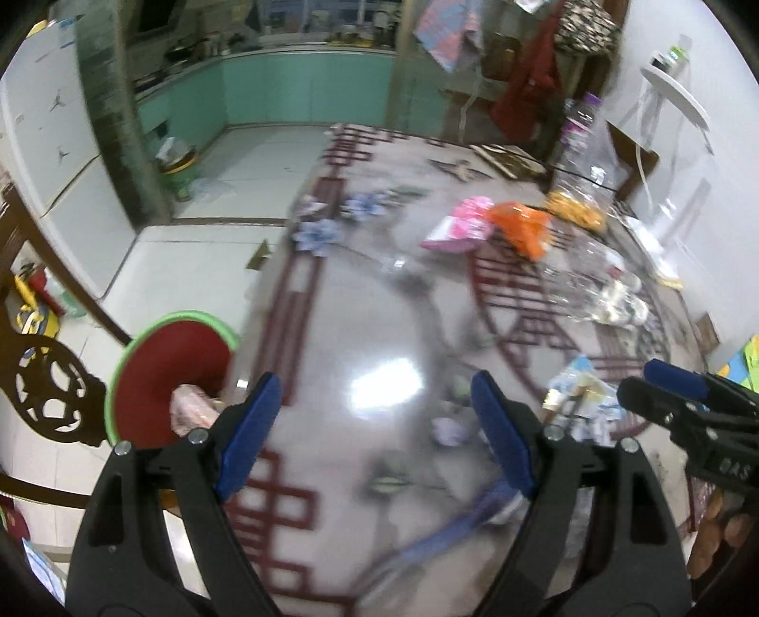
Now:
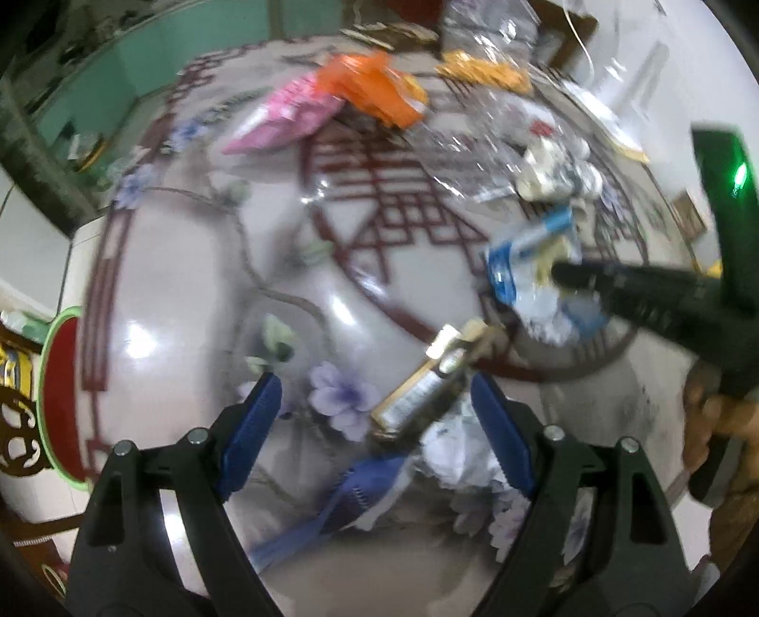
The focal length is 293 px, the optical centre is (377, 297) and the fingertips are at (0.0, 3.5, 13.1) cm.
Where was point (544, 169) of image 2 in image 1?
[613, 303]
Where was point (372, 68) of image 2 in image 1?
[535, 221]
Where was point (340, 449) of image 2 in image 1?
[494, 467]
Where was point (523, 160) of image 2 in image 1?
[601, 294]
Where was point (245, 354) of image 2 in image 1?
[440, 398]
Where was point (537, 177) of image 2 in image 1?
[608, 308]
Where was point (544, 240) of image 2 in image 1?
[609, 353]
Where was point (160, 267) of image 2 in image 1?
[360, 318]
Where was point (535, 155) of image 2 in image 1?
[609, 291]
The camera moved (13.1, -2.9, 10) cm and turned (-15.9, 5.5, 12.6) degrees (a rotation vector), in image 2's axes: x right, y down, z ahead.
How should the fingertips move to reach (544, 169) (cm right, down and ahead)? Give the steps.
In image 1: (613, 303)
Lens distortion: too large to triangulate
Depth by eye: about 22.4 cm
Right of the camera: about 15.7 cm
Down from the camera: about -12.1 cm
Offset = (right, down, depth) - fingertips = (15.7, -12.1, 22.4) - (0.0, 3.5, 13.1) = (15.7, -15.6, 9.3) cm
Between the fingers? no
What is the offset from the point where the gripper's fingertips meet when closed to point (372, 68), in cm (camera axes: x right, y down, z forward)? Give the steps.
In image 1: (535, 221)
Lens distortion: too large to triangulate
Depth by eye: about 17.8 cm
Right of the camera: about -0.4 cm
Down from the camera: about -18.0 cm
Offset = (right, down, depth) - fingertips = (-0.4, -18.0, 17.8) - (0.0, 3.5, 13.1) = (-0.4, -21.5, 4.7) cm
Between the fingers? no
